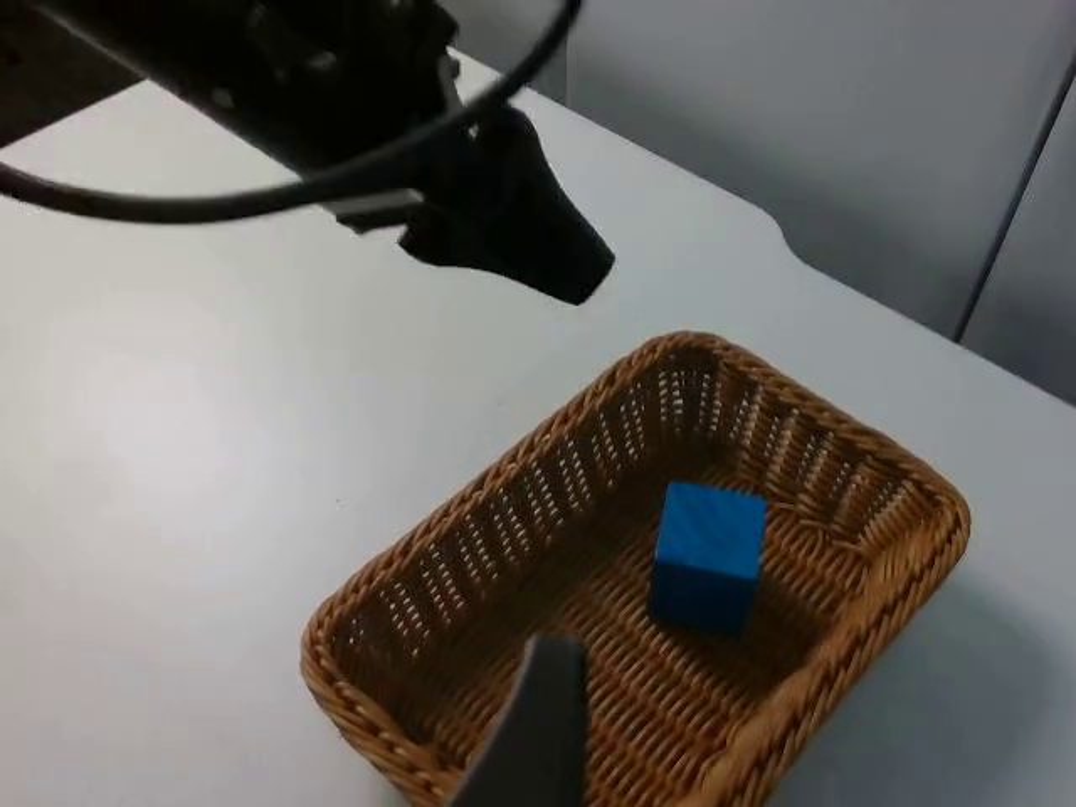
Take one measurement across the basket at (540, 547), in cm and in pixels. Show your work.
True span ~ 20.2 cm
Edges: (515, 447), (779, 774)
Apparent span = sqrt((779 - 515)**2 + (774 - 447)**2) = 420 px
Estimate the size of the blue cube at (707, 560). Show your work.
True span ~ 7.1 cm
Edges: (696, 628), (719, 491)
Apparent span = sqrt((719 - 696)**2 + (628 - 491)**2) = 139 px
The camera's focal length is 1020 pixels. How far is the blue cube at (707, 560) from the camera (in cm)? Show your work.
Distance from the camera = focal length * true span / apparent span = 1020 * 7.1 / 139 = 52.1 cm
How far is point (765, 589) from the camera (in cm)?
53.7
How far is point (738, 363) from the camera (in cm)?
56.9
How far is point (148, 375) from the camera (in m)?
0.643
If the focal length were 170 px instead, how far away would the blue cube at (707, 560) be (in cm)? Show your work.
Distance from the camera = focal length * true span / apparent span = 170 * 7.1 / 139 = 8.7 cm
